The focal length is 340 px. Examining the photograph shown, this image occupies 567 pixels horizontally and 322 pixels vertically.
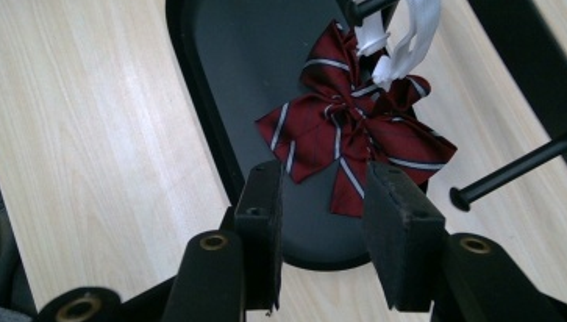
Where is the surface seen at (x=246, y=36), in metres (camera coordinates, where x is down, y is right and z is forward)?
(-0.108, -0.033, 0.297)

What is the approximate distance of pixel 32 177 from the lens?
30.3 cm

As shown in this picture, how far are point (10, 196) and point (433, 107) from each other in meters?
0.38

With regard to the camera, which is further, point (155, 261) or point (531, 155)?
point (155, 261)

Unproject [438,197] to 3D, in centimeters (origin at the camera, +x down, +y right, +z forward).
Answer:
(3.0, 12.6, 27.4)

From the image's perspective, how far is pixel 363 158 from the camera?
0.26 metres

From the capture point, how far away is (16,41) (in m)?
0.32

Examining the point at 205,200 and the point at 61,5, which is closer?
the point at 205,200

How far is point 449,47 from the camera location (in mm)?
285

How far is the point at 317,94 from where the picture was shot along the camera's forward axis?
10.55 inches

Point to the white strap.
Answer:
(413,24)

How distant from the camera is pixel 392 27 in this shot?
29.2cm

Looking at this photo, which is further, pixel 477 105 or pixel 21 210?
pixel 21 210

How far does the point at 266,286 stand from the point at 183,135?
24.0cm

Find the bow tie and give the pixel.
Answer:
[350,132]

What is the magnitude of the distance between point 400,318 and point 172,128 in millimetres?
246

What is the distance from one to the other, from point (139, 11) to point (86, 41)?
0.06m

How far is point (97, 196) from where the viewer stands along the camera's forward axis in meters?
0.30

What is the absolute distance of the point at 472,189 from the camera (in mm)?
103
